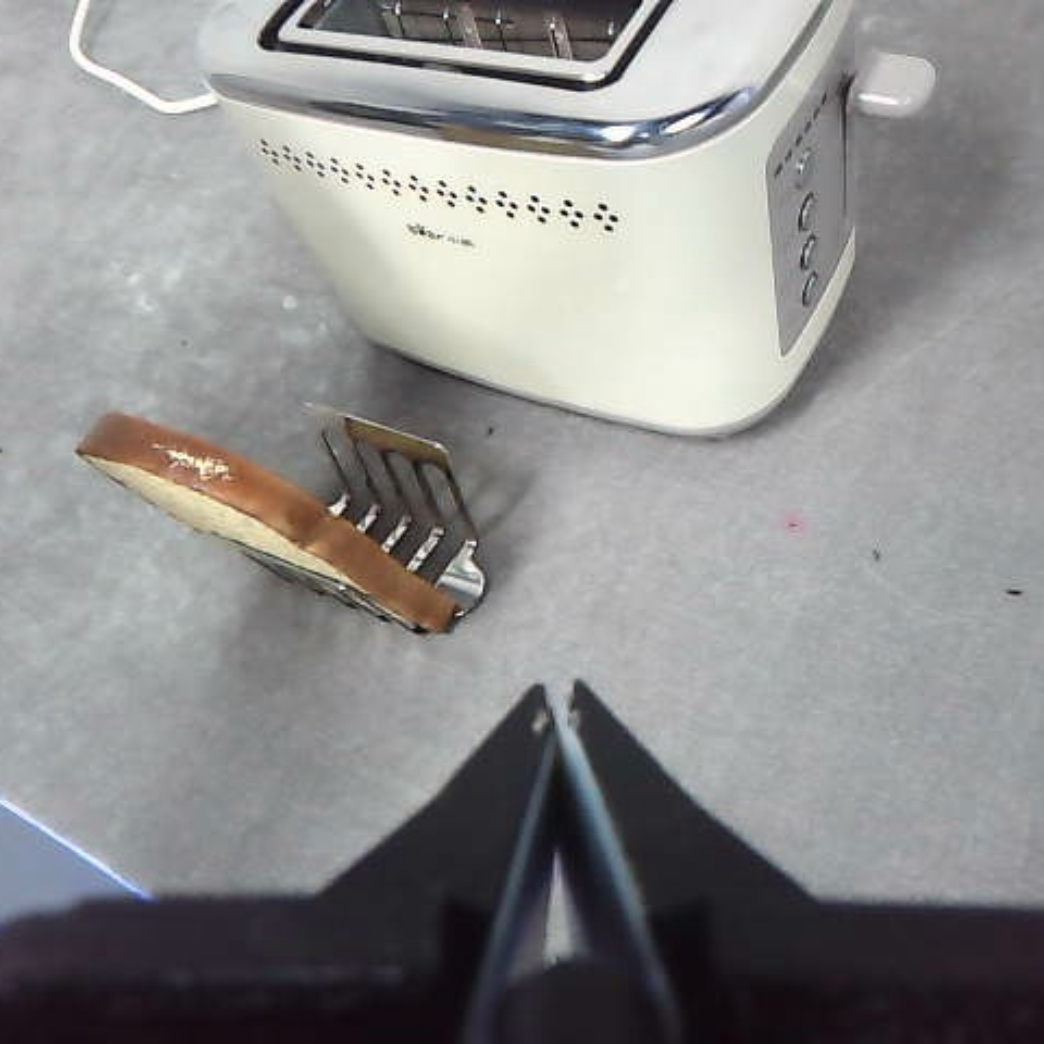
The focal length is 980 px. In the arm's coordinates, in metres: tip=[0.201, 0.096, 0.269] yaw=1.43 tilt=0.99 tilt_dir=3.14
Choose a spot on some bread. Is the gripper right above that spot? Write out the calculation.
Bread: pixel (240, 507)
Where the gripper would land: (705, 1040)
Error right in the image: about -0.137 m
Error up in the image: about 0.144 m
Image right, in the arm's axes = (cos(yaw), sin(yaw)) = (cos(1.43), sin(1.43)) = (0.140, 0.990)
Image up, in the arm's axes = (-sin(yaw), cos(yaw)) = (-0.990, 0.140)
Move = error right * image right + error up * image up = -0.137 * (0.140, 0.990) + 0.144 * (-0.990, 0.140) = (-0.162, -0.115) m
New position = tip + move = (0.201, 0.096) + (-0.162, -0.115) = (0.039, -0.019) m
Length of the move = sqrt((-0.162)^2 + (-0.115)^2) = 0.199 m
Lined up (within 0.02 m)? 0.199 >= 0.02, so no
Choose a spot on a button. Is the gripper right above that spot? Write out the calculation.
Button: pixel (808, 212)
Where the gripper would land: (705, 1040)
Error right in the image: about 0.067 m
Error up in the image: about 0.267 m
Image right, in the arm's axes = (cos(yaw), sin(yaw)) = (cos(1.43), sin(1.43)) = (0.140, 0.990)
Image up, in the arm's axes = (-sin(yaw), cos(yaw)) = (-0.990, 0.140)
Move = error right * image right + error up * image up = 0.067 * (0.140, 0.990) + 0.267 * (-0.990, 0.140) = (-0.255, 0.104) m
New position = tip + move = (0.201, 0.096) + (-0.255, 0.104) = (-0.054, 0.200) m
Length of the move = sqrt((-0.255)^2 + 0.104^2) = 0.275 m
Lined up (within 0.02 m)? 0.275 >= 0.02, so no
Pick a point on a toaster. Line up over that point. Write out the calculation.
Toaster: pixel (564, 242)
Where the gripper would land: (705, 1040)
Error right in the image: about -0.025 m
Error up in the image: about 0.246 m
Image right, in the arm's axes = (cos(yaw), sin(yaw)) = (cos(1.43), sin(1.43)) = (0.140, 0.990)
Image up, in the arm's axes = (-sin(yaw), cos(yaw)) = (-0.990, 0.140)
Move = error right * image right + error up * image up = -0.025 * (0.140, 0.990) + 0.246 * (-0.990, 0.140) = (-0.247, 0.010) m
New position = tip + move = (0.201, 0.096) + (-0.247, 0.010) = (-0.046, 0.106) m
Length of the move = sqrt((-0.247)^2 + 0.010^2) = 0.247 m
Lined up to begin with (within 0.02 m)? 0.247 >= 0.02, so no
